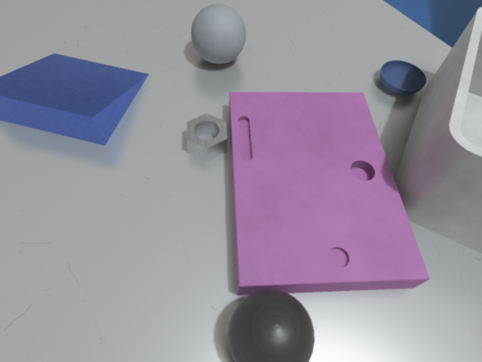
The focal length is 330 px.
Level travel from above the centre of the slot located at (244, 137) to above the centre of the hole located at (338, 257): 13 cm
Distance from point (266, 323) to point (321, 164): 16 cm
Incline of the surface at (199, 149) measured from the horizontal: 89 deg
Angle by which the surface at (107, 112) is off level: 89 deg
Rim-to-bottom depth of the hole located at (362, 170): 1 cm
